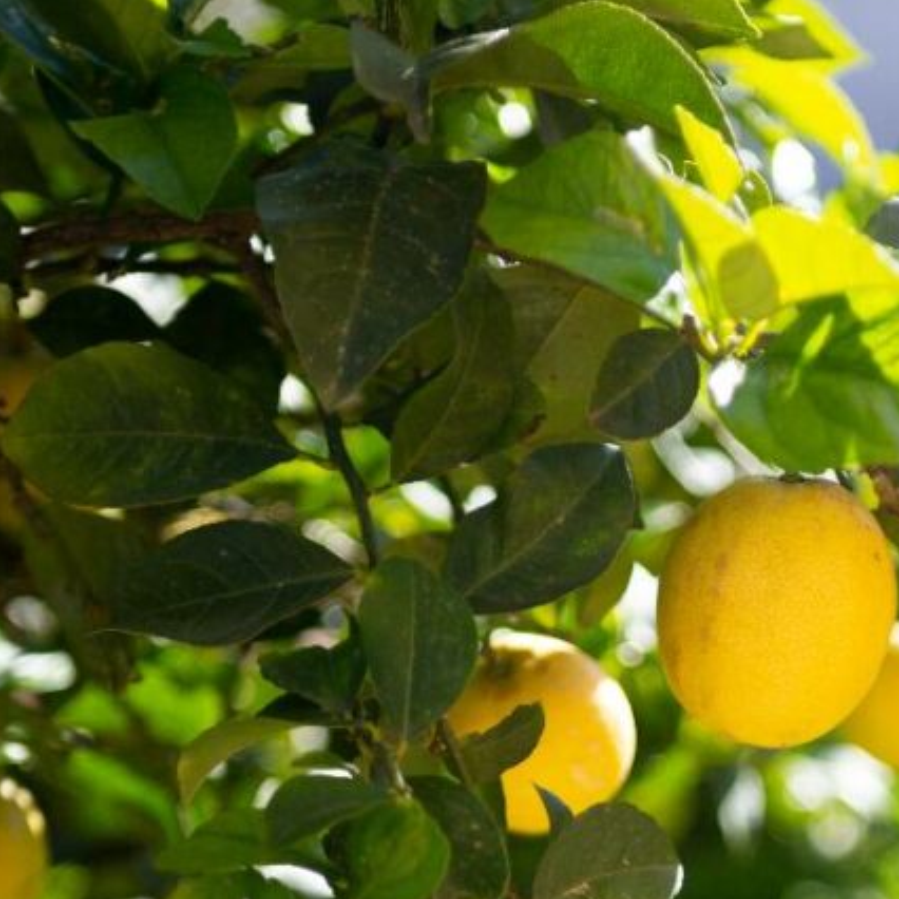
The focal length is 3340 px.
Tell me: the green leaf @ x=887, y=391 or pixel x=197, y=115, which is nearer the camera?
green leaf @ x=887, y=391

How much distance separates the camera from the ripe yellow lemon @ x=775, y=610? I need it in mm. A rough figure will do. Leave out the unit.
1007

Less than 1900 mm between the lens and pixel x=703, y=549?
Yep.

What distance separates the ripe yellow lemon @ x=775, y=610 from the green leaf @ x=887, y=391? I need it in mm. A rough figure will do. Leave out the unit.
116

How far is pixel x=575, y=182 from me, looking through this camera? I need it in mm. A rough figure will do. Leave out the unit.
924

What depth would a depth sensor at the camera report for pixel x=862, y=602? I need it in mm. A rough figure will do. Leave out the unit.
1017

